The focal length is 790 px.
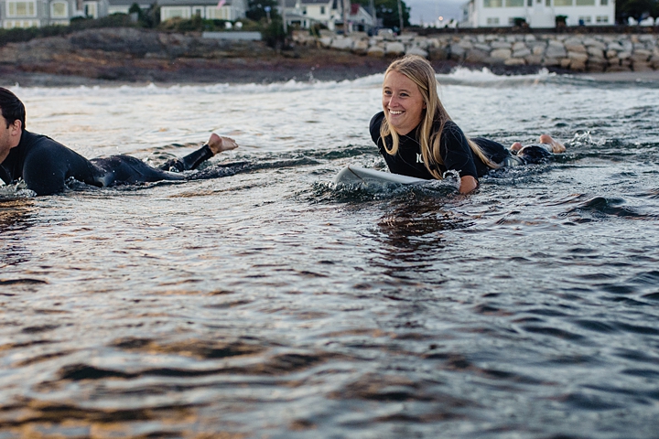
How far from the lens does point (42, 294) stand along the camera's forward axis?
4.35 m

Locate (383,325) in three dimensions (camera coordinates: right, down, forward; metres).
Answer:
(0.26, 0.50, 3.76)

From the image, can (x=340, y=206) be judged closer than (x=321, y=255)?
No

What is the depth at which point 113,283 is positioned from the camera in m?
4.61

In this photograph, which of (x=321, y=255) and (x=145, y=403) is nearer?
(x=145, y=403)

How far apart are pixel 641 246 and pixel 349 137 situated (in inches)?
359

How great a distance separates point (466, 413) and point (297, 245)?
9.58 feet

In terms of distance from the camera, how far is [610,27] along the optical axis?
63.5 metres

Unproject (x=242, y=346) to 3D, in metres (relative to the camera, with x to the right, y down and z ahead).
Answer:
(-0.38, 0.55, 3.46)

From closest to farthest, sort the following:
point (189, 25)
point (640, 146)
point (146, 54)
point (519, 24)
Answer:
point (640, 146) → point (146, 54) → point (189, 25) → point (519, 24)

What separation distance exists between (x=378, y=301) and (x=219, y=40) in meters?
47.2

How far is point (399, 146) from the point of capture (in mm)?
8080

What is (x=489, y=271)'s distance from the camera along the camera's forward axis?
15.6 feet

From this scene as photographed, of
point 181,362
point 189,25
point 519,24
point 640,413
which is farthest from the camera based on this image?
point 519,24

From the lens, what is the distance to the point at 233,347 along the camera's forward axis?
345cm

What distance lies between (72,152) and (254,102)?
56.9ft

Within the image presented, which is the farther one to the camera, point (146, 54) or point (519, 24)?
point (519, 24)

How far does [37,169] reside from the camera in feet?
26.1

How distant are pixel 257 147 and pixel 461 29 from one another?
53.1 meters

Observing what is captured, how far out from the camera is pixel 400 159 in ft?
26.8

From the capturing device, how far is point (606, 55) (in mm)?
47175

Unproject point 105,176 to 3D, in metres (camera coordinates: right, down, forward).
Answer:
(-2.49, -0.48, 8.82)

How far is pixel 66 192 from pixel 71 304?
4.48 meters
